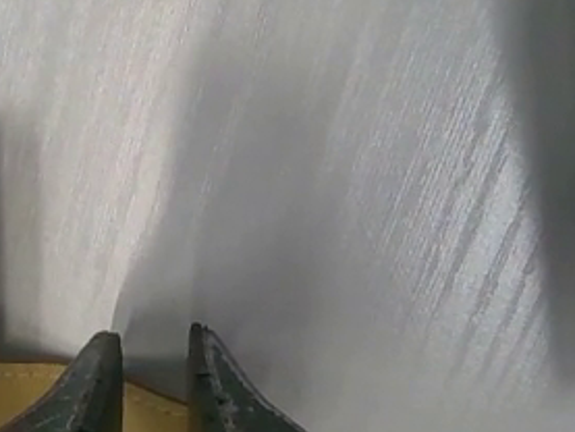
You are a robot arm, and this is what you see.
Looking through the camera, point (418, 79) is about 0.13m away.
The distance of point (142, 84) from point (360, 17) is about 0.04m.
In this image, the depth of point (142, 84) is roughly 0.14m.
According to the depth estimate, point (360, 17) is 0.13m from the camera.
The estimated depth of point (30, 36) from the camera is 0.14m.
